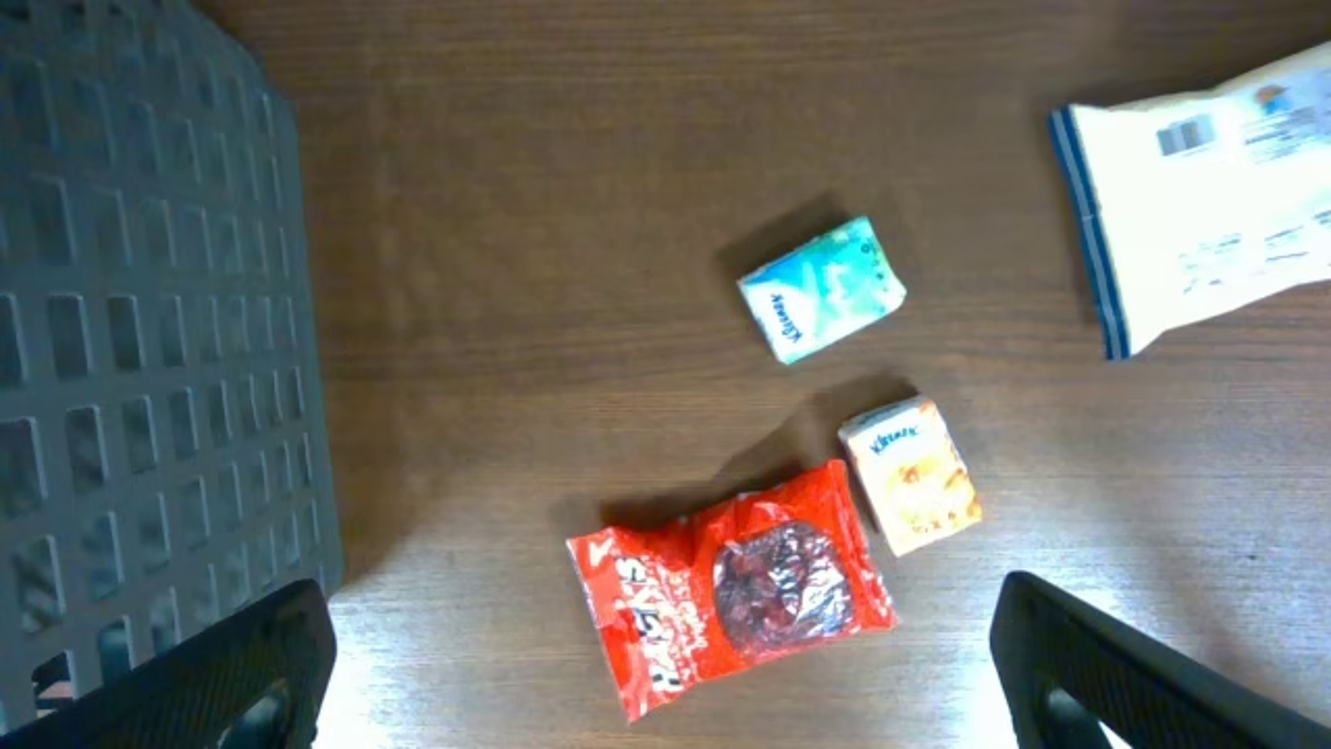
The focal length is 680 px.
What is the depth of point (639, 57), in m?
0.374
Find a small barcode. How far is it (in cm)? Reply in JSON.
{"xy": [1186, 136], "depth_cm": 34.1}
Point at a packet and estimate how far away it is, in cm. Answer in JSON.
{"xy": [1219, 188], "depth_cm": 34.3}
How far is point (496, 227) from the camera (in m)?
0.388
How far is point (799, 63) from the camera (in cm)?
37.1
